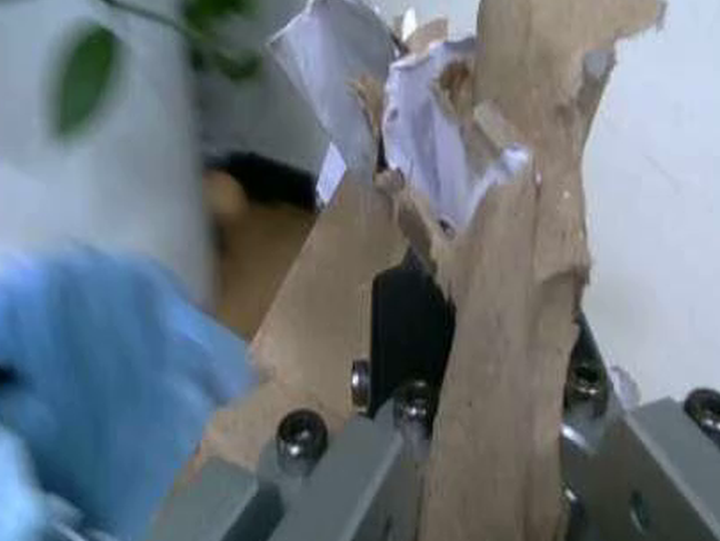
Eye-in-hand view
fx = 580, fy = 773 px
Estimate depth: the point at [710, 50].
0.184m
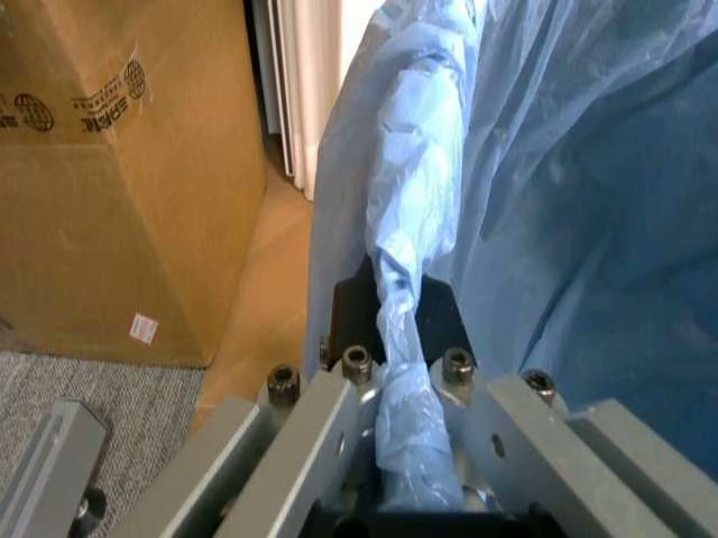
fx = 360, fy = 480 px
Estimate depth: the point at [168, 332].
0.475m
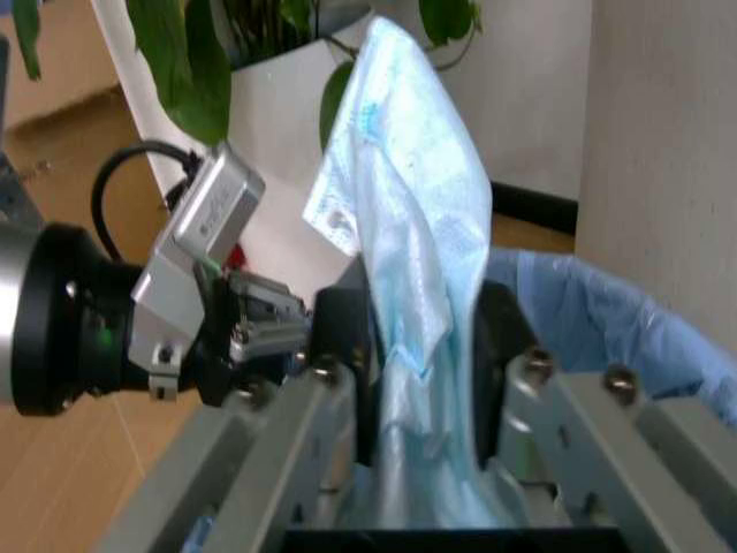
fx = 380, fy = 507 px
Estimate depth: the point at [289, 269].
0.727m
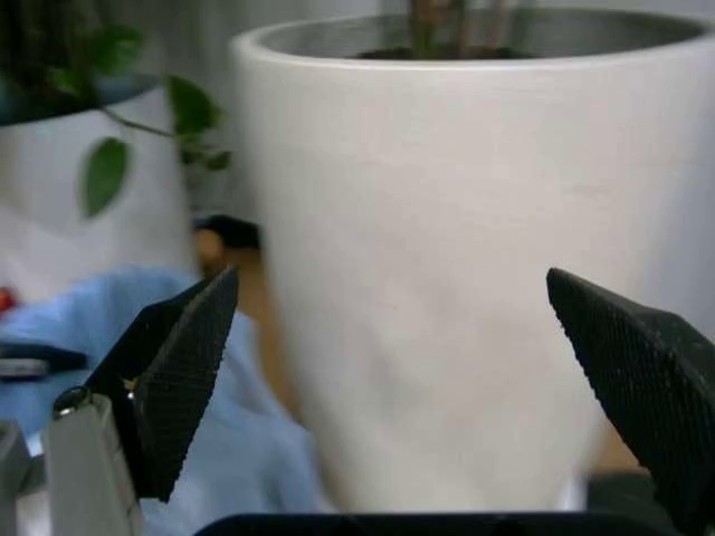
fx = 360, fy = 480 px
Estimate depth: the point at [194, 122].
0.551m
